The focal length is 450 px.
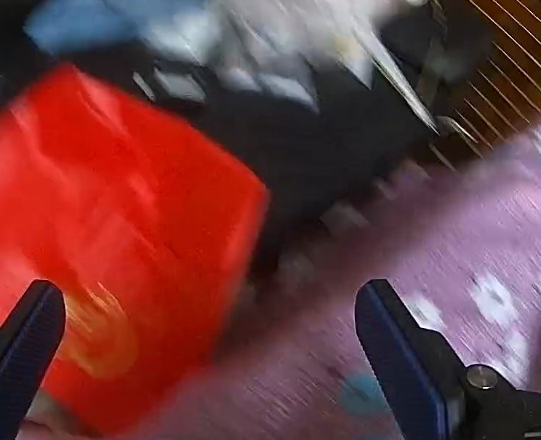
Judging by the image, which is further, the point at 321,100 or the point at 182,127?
the point at 321,100

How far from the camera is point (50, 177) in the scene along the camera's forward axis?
451 mm

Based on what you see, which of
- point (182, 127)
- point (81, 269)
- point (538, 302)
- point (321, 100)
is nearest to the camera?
point (538, 302)

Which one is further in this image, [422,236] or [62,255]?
[62,255]

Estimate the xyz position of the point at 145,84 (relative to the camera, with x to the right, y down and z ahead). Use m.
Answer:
(-0.179, -0.195, 0.607)

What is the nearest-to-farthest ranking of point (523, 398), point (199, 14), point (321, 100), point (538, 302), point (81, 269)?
point (523, 398) → point (538, 302) → point (81, 269) → point (199, 14) → point (321, 100)

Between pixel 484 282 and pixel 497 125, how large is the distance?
4.104ft

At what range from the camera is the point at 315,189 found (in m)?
0.630

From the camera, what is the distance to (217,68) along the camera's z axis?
0.670 meters

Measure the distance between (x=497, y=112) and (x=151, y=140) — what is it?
1.121 metres

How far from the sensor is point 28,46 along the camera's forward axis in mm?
587

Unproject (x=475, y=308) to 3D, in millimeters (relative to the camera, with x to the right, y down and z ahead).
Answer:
(81, 36, 160)

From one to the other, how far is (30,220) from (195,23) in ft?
1.364

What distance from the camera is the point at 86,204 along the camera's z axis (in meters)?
0.453

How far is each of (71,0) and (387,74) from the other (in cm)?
65.7

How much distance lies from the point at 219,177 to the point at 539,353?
0.365m

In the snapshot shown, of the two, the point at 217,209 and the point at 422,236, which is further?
the point at 217,209

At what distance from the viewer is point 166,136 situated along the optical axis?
0.479 metres

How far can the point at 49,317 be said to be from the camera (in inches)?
3.80

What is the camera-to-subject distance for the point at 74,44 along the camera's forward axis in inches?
24.46

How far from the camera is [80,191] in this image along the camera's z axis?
0.456 meters

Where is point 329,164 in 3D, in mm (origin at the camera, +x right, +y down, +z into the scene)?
(89, -83, 669)

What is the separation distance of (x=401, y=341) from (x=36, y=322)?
80 millimetres
